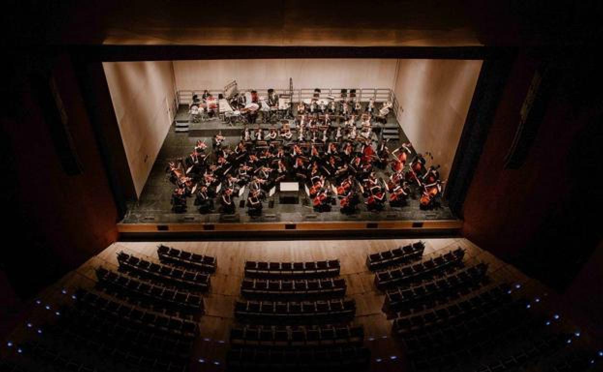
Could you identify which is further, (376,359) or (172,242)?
(172,242)

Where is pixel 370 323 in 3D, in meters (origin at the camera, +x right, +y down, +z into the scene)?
(1.41, 2.80, 8.07)

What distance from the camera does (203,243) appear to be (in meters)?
9.98

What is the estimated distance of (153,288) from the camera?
819cm

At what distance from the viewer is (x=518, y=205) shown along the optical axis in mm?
8672

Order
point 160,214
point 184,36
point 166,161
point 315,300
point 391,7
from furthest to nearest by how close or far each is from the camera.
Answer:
point 166,161 > point 160,214 > point 315,300 > point 184,36 > point 391,7

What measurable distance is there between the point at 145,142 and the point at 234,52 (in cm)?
475

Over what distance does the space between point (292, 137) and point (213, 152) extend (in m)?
2.68

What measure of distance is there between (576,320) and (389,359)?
13.0 ft

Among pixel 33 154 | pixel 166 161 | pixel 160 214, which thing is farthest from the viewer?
pixel 166 161

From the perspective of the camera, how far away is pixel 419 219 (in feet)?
33.5

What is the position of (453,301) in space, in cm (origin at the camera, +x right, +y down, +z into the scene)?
(326, 248, 853)

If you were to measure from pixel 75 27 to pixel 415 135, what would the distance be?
418 inches

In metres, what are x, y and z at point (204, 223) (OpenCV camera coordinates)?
(-2.40, 0.94, 9.83)

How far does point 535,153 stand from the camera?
8000 mm

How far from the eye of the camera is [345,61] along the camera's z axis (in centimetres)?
1524

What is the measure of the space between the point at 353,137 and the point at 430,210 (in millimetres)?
3633

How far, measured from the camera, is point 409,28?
213 inches

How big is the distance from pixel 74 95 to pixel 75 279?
3962 millimetres

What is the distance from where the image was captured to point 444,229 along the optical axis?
10.4 metres

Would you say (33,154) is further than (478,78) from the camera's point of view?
No

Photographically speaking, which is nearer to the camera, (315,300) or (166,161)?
(315,300)

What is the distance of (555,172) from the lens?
7711mm
